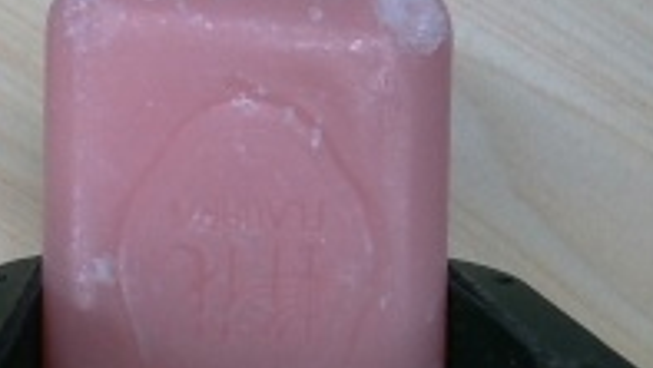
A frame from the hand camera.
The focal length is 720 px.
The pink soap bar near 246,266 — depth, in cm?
8.4 cm
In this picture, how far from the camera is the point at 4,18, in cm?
14.5 cm
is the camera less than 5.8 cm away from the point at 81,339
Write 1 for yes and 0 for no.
0
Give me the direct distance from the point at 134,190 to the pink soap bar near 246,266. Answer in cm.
1.6 cm
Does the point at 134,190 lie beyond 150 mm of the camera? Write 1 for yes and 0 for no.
0
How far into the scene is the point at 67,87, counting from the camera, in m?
0.083 m
